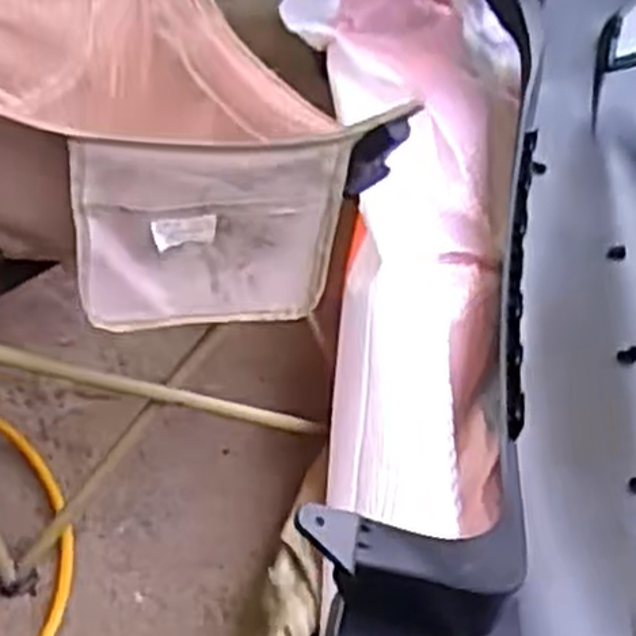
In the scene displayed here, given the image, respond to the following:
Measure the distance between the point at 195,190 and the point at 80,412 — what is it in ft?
1.76

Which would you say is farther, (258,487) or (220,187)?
(258,487)

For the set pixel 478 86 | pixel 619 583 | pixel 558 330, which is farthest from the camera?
pixel 478 86

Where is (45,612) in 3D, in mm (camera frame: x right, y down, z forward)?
(-285, 307, 1004)

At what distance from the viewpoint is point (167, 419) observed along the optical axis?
1.20 metres

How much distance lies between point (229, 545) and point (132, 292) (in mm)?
380

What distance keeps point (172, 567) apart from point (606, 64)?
42.46 inches

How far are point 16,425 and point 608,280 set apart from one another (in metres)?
0.79

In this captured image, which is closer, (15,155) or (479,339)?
(15,155)

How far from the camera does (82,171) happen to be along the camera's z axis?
2.503 ft

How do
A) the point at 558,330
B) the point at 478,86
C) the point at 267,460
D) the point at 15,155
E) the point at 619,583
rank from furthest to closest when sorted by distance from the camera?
the point at 478,86 > the point at 558,330 > the point at 267,460 > the point at 619,583 > the point at 15,155

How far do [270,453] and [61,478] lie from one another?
10.30 inches

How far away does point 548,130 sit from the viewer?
4.824ft

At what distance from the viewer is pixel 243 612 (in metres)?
0.97

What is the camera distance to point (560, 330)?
1239 millimetres

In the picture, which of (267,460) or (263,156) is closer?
(263,156)

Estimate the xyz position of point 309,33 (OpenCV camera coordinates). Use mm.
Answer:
(-15, -445, 1600)

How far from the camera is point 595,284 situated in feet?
4.34

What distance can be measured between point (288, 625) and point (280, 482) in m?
0.29

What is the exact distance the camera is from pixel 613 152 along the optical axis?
156.2 centimetres

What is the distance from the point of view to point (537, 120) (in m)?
1.44

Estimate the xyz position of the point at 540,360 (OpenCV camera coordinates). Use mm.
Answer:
(257, 50, 1178)

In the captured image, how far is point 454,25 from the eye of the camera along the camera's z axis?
179.6cm
